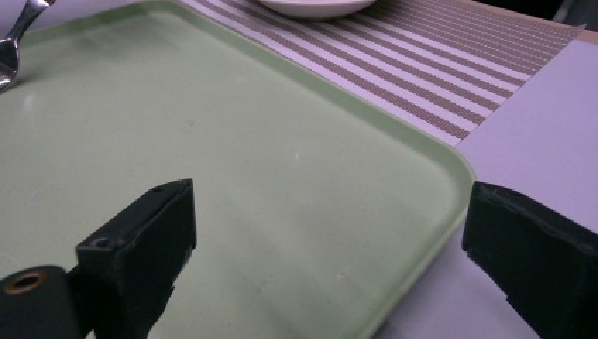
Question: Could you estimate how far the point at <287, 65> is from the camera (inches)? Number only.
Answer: 9.5

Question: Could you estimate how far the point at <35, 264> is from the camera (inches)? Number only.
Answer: 5.6

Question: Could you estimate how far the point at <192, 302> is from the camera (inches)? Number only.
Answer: 5.1

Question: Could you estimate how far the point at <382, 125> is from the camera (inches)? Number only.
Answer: 7.8

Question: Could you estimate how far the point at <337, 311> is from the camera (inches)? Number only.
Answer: 5.0

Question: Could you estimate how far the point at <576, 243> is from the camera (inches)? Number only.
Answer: 2.4

